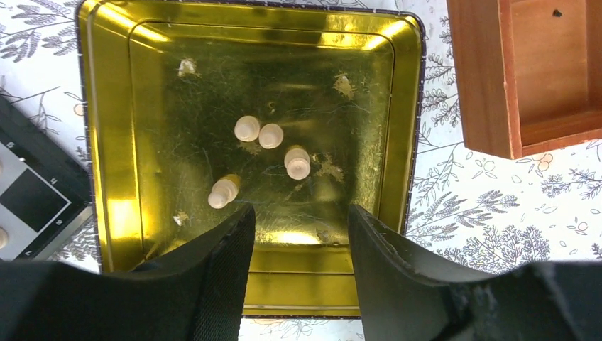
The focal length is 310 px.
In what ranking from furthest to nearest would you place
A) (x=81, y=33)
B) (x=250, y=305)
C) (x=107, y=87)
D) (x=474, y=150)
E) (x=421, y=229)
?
(x=421, y=229) → (x=474, y=150) → (x=250, y=305) → (x=107, y=87) → (x=81, y=33)

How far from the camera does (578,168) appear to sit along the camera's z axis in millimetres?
226

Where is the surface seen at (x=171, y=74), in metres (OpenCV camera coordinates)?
(-0.085, -0.064, 0.196)

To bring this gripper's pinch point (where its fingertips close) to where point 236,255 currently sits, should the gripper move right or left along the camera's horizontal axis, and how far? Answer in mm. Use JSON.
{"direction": "left", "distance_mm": 22}

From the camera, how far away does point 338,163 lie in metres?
0.213

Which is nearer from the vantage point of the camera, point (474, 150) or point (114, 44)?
point (114, 44)

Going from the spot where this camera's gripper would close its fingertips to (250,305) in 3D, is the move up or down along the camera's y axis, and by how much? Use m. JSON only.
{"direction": "down", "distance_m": 0.062}

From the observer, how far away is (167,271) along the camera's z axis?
2.70 inches

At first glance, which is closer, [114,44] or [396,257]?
[396,257]

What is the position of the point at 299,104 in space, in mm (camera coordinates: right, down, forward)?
(-3, -46, 204)

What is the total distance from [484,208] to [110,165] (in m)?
0.253

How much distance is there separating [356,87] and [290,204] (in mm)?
92

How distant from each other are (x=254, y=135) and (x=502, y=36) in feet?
0.483

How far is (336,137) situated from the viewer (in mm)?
209

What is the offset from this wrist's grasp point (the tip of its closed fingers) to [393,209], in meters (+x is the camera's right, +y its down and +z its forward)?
(0.056, 0.004, 0.041)

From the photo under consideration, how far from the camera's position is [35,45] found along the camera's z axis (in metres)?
0.193

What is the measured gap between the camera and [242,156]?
0.210 m

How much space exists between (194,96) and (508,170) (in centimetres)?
22.9

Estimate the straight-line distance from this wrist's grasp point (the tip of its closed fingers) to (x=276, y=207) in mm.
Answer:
72

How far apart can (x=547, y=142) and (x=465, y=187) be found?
0.065m

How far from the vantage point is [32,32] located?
19.1cm

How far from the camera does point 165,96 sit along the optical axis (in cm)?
19.8

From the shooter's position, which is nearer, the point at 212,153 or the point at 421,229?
the point at 212,153

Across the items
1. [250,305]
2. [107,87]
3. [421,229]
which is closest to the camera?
[107,87]

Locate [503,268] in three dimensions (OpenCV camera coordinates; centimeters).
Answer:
(15.9, 7.5, 24.1)

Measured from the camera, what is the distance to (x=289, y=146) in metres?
0.209

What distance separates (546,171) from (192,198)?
0.849 ft
